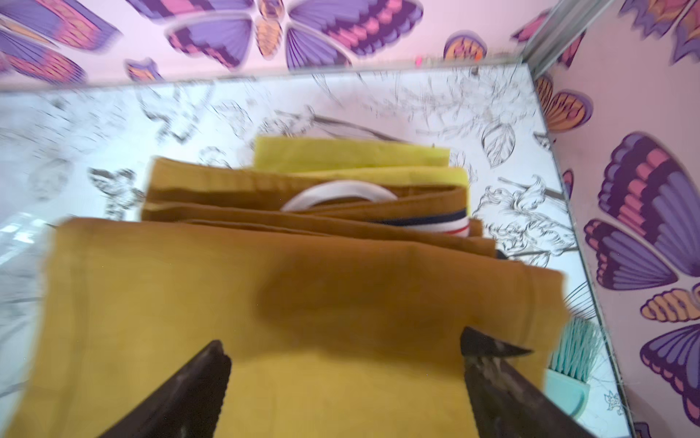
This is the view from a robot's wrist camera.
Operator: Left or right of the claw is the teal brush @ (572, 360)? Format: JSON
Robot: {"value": "right"}
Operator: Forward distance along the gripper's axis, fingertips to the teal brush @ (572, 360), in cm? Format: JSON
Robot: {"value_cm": 11.3}
